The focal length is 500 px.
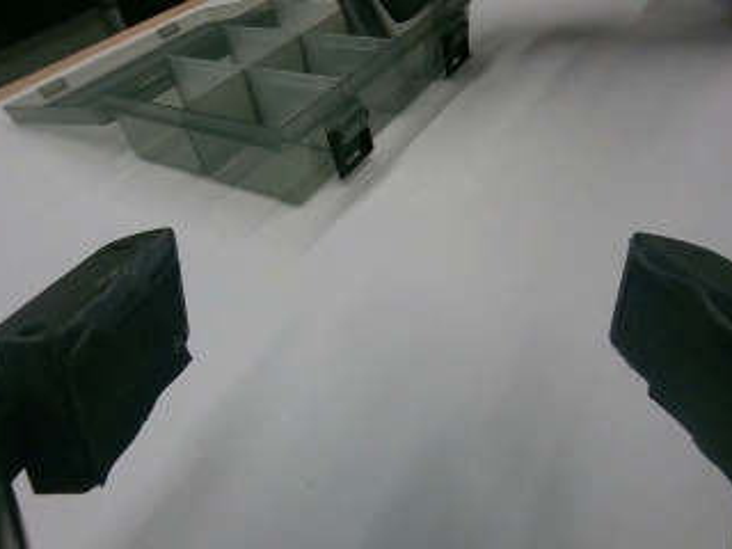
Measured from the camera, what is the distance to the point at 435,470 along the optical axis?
13.8cm

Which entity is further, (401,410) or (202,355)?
(202,355)

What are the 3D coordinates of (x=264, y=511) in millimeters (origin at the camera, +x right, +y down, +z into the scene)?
(-28, 65, 136)

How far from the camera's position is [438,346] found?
168mm

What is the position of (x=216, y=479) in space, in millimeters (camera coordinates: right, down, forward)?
(-44, 60, 145)

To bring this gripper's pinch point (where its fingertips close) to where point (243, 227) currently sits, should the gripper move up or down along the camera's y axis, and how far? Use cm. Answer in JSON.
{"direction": "up", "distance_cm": 2.4}

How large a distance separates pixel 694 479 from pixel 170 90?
0.308 m

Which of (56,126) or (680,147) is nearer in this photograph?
(680,147)

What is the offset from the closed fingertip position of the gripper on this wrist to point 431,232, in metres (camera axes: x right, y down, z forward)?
(0.018, -0.020, 0.099)

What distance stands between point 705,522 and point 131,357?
0.136 meters

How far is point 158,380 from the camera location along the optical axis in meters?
0.086

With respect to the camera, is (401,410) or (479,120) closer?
(401,410)

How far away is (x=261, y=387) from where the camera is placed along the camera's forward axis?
0.166m

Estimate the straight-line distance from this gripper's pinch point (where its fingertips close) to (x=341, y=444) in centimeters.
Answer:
6.3

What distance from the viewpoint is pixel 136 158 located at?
293mm

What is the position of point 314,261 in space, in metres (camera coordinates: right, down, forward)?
(-0.021, -0.005, 0.207)

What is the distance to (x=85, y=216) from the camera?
10.07 inches

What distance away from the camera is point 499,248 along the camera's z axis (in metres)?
0.199

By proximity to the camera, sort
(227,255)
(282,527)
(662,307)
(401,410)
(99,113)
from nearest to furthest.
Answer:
(662,307)
(282,527)
(401,410)
(227,255)
(99,113)

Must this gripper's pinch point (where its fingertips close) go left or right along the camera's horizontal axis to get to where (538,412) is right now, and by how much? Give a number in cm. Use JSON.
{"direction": "right", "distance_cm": 4.2}

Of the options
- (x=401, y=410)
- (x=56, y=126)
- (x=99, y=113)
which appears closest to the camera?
(x=401, y=410)

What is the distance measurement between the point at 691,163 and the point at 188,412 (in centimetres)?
23.3

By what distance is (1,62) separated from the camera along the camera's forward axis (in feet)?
4.845

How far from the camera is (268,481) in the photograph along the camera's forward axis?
5.58 inches

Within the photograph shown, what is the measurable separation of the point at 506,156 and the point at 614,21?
0.192 meters

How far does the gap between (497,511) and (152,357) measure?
0.096 meters
